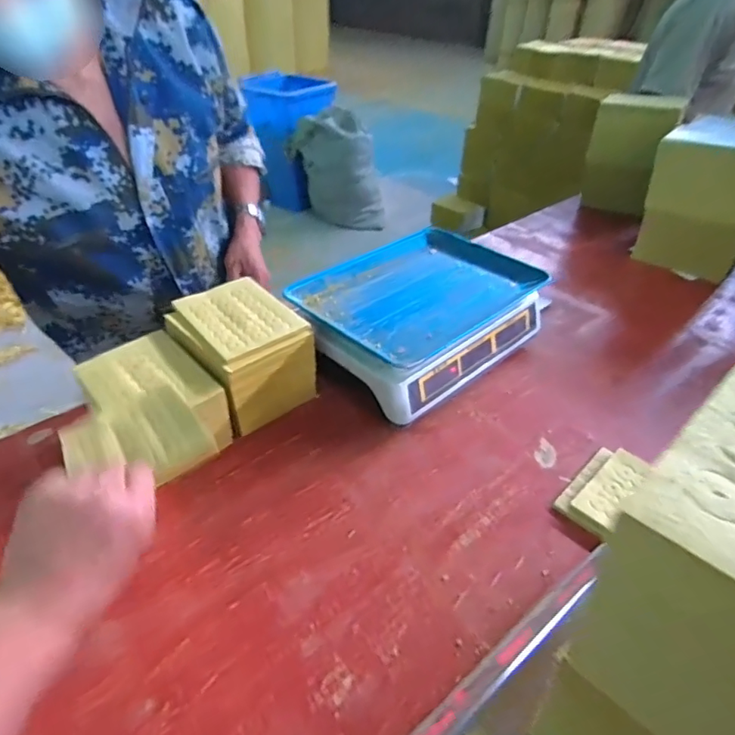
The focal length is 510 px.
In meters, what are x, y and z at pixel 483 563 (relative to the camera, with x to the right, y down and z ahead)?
(0.115, 0.196, 0.511)

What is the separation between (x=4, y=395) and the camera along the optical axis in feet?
5.916

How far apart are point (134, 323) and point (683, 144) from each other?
0.925 m

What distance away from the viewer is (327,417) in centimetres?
66.5

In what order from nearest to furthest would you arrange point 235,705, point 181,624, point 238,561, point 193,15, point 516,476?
point 235,705 → point 181,624 → point 238,561 → point 516,476 → point 193,15

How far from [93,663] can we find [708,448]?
0.486 m

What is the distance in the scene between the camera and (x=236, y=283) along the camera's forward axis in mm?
714

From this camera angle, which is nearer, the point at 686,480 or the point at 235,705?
the point at 686,480

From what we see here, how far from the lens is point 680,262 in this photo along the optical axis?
3.201ft

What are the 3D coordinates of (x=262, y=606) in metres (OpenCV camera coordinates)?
(-0.100, 0.225, 0.475)

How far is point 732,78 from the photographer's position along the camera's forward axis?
4.127ft

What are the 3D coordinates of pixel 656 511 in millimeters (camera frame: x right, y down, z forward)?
(100, 50, 180)

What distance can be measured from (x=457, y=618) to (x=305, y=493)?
0.206 meters

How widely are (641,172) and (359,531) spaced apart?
1.036m

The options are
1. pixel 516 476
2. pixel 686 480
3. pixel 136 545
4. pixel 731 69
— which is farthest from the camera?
pixel 731 69

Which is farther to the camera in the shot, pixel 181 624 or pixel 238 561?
pixel 238 561

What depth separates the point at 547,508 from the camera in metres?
0.564

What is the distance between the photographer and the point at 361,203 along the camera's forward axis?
271.2 cm

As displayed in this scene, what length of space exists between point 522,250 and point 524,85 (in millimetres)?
1285

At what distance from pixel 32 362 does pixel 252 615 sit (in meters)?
1.915

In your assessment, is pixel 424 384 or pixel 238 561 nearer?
pixel 238 561

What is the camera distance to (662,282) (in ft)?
3.058

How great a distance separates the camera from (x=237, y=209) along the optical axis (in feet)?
2.916
